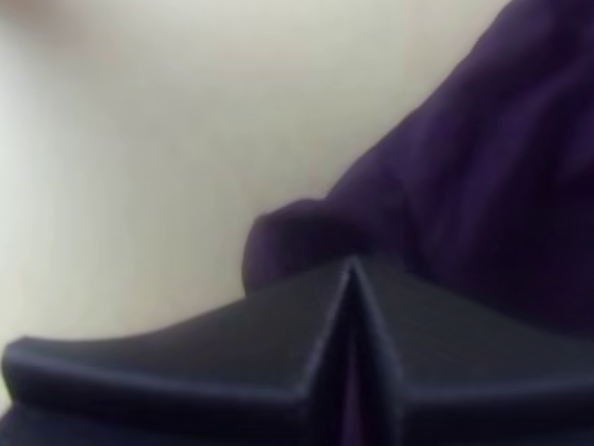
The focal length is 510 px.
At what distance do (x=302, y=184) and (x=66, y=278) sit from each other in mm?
117

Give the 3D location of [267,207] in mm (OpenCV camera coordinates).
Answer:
(-11, -6, 191)

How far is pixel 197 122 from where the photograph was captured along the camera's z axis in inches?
7.81

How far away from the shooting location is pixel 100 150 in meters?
0.209

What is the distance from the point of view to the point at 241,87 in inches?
7.65

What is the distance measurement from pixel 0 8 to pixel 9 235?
0.414 feet

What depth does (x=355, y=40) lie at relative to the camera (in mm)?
184

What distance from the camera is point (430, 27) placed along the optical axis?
177 mm

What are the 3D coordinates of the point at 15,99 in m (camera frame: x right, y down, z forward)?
(-0.145, -0.056, 0.223)

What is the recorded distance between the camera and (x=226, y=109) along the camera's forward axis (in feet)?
0.641

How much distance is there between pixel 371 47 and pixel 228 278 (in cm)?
10.5

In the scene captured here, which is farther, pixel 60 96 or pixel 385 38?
pixel 60 96

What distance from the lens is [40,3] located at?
0.222 metres

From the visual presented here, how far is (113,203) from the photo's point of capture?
0.678 feet

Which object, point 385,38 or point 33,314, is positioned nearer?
point 385,38

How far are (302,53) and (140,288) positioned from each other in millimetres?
117

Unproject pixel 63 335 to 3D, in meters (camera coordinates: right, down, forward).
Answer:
(-0.108, 0.055, 0.213)

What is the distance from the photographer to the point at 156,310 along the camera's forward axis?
20.1cm
